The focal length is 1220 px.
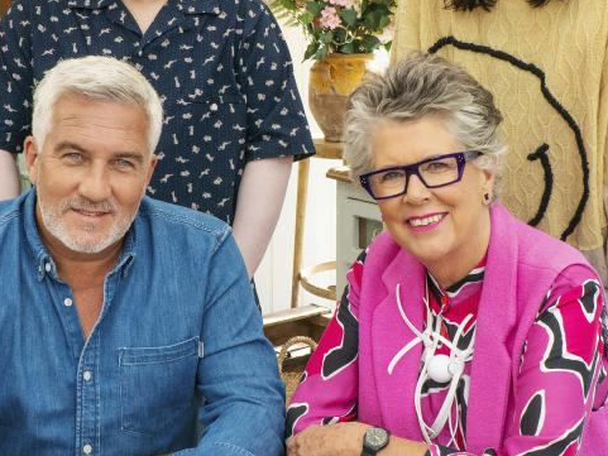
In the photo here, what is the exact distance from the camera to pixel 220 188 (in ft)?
7.71

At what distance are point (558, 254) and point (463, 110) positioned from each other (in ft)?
0.78

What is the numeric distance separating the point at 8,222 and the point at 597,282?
32.7 inches

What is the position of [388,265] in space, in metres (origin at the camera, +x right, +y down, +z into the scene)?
(0.12, 0.05, 1.75)

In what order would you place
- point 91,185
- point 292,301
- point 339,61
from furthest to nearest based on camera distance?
point 292,301, point 339,61, point 91,185

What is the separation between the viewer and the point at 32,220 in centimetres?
176

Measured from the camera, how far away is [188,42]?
2.29 meters

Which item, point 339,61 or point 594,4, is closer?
point 594,4

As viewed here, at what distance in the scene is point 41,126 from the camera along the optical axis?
5.64 feet

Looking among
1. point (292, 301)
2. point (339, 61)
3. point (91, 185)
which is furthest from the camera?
point (292, 301)

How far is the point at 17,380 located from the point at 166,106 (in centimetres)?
73

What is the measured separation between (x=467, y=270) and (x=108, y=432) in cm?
57

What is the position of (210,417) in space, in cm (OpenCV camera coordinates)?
(-14, 28, 179)

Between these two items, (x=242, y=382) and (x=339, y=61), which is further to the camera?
(x=339, y=61)

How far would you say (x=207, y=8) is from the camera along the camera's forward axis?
90.1 inches

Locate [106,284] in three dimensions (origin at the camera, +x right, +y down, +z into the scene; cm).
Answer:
(-28, 8, 176)

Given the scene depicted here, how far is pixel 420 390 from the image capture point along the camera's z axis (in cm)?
168

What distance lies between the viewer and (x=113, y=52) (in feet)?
7.41

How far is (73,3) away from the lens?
2259 millimetres

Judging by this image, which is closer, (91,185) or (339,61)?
(91,185)

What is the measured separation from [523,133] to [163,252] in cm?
62

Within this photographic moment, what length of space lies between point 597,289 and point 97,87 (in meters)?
0.73

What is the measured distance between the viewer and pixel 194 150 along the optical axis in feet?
7.61
